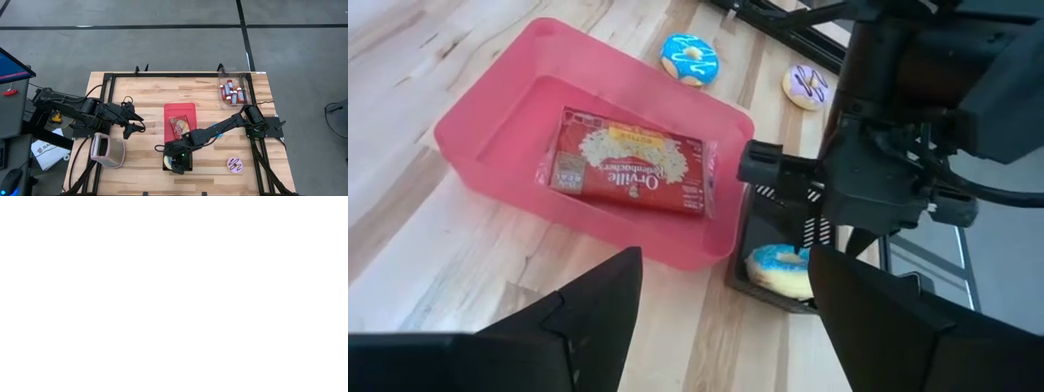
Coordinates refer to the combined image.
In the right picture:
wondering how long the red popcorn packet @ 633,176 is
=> Roughly 170 mm.
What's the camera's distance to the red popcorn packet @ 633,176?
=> That's 365 mm.
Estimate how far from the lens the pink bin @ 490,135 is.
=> About 338 mm from the camera.
